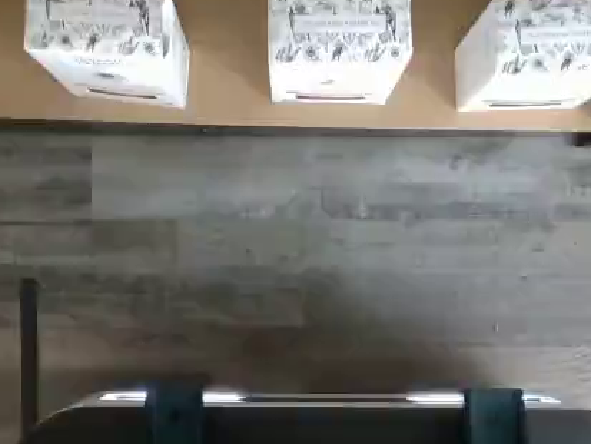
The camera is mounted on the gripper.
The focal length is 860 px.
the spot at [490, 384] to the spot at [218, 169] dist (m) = 0.397
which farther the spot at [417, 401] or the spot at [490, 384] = spot at [490, 384]
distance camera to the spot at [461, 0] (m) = 0.944
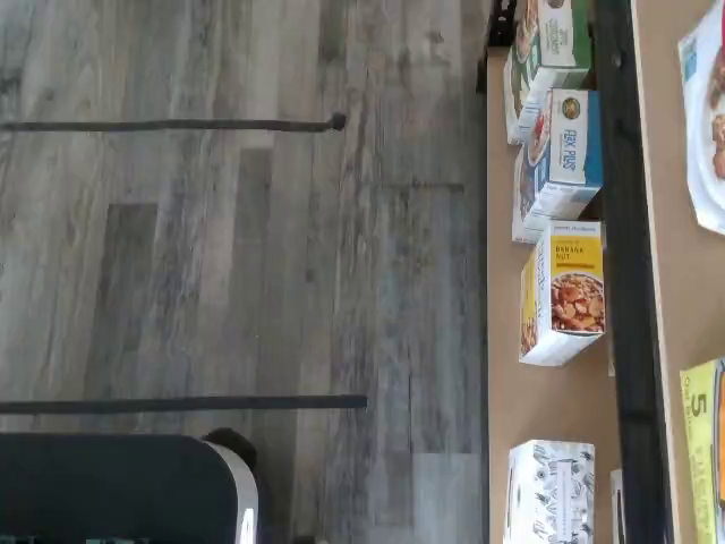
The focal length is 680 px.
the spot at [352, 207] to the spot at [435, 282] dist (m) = 0.177
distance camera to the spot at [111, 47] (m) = 1.175
